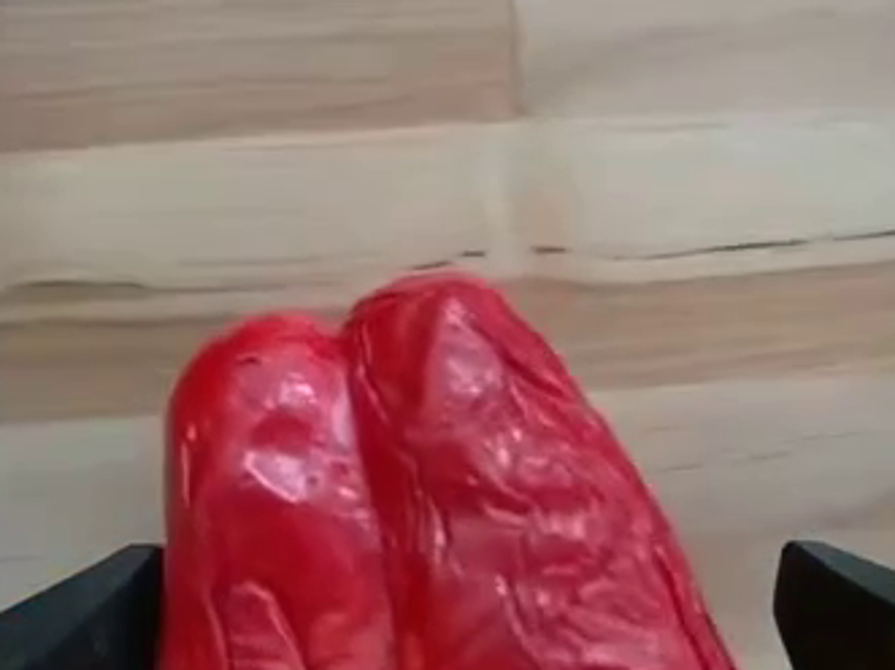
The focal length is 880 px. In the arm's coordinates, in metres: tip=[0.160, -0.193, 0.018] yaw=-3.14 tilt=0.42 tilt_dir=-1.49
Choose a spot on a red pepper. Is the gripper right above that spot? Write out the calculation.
Red pepper: pixel (447, 617)
Spot straight below the gripper: (492, 583)
Offset right in the picture ~ -0.006 m
Offset up in the picture ~ -0.001 m
Picture right, in the arm's axes = (cos(yaw), sin(yaw)) = (cos(-3.14), sin(-3.14)) = (-1.000, -0.002)
Picture up, in the arm's axes = (-sin(yaw), cos(yaw)) = (0.002, -1.000)
Move = offset right * picture right + offset up * picture up = -0.006 * (-1.000, -0.002) + (-0.001) * (0.002, -1.000) = (0.006, 0.001) m
Goal = tip + move = (0.160, -0.193) + (0.006, 0.001) = (0.166, -0.192) m
Length of the move = sqrt(0.006**2 + 0.001**2) = 0.006 m
Lined up (within 0.02 m)? 0.006 < 0.02, so yes
